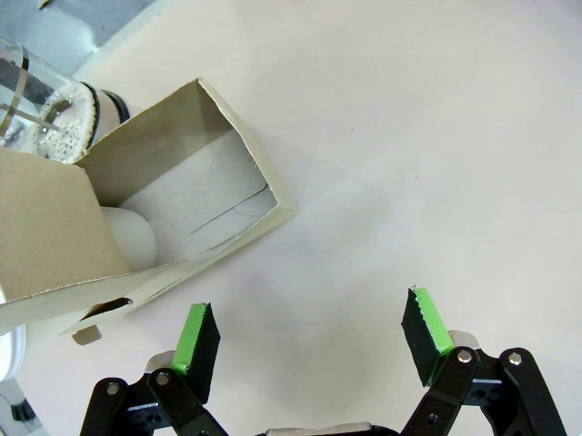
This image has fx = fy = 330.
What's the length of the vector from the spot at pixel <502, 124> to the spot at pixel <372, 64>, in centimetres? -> 11.9 cm
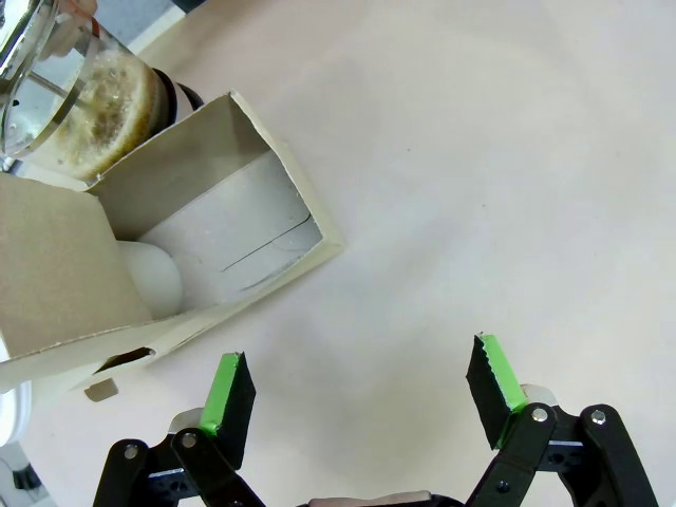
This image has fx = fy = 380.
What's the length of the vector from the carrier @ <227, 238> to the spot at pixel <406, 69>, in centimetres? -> 17.3 cm
